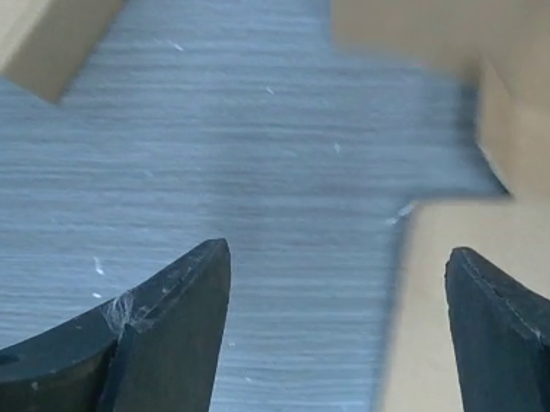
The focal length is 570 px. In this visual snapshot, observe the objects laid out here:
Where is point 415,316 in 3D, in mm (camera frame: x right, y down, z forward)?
(83, 65, 328)

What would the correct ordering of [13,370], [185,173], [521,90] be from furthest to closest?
[185,173] → [521,90] → [13,370]

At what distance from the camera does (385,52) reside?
1.145 ft

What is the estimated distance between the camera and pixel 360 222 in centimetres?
33.9

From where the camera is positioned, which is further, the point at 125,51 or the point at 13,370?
the point at 125,51

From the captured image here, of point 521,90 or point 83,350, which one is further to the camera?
point 521,90

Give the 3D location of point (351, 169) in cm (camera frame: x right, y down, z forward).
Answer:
(4.7, -2.3, 34.4)

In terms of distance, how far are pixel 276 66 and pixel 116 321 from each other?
284 mm

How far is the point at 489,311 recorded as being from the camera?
10.1cm

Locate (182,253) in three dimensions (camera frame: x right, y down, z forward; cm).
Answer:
(-5.5, 2.8, 35.3)

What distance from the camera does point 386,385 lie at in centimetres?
32.6

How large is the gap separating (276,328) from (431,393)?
0.097 m

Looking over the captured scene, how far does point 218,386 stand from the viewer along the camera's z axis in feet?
1.117

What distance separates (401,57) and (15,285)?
0.903 ft

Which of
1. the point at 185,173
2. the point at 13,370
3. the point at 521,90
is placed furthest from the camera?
the point at 185,173

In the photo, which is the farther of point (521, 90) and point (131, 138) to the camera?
point (131, 138)

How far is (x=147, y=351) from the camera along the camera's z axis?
3.66 inches

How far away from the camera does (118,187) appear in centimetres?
36.3

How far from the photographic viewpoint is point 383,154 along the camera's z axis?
13.46 inches

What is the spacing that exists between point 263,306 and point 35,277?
0.141m

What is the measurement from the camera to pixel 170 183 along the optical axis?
1.179 feet

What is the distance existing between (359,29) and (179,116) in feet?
0.407
